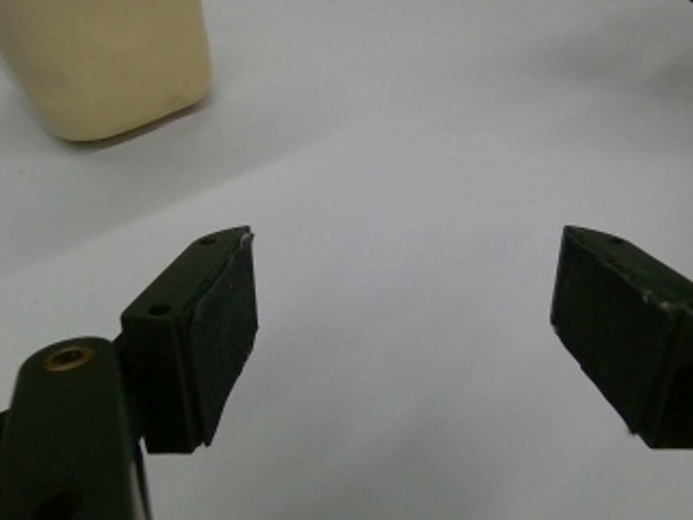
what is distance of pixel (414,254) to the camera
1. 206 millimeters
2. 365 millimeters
1
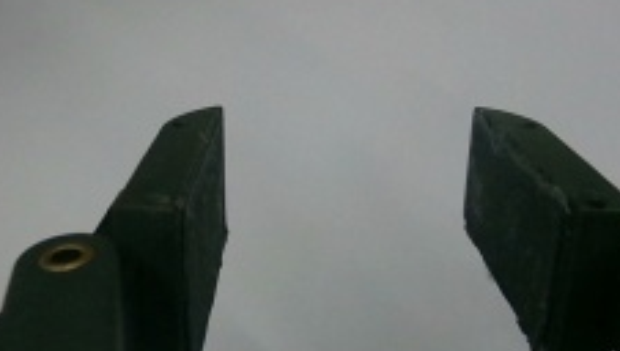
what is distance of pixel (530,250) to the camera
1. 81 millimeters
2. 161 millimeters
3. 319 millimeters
1
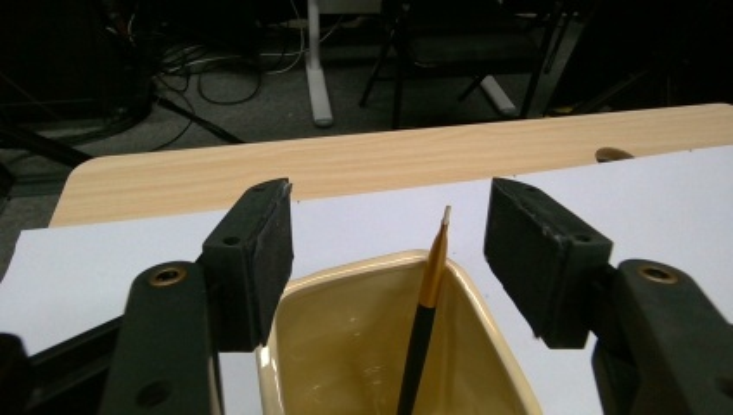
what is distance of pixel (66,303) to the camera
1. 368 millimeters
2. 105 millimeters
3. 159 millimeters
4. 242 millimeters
4
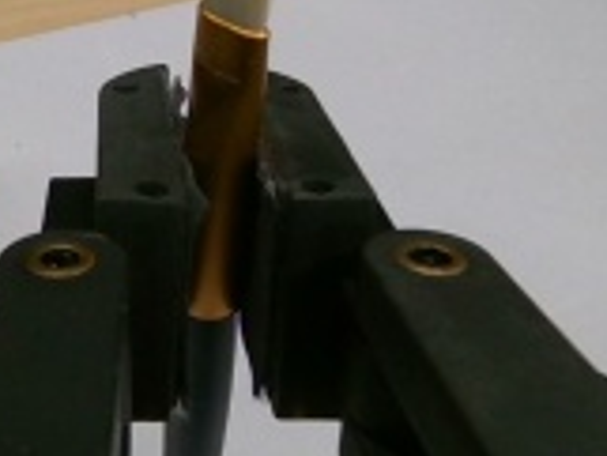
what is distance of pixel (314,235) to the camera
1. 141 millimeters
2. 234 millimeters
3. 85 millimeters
3
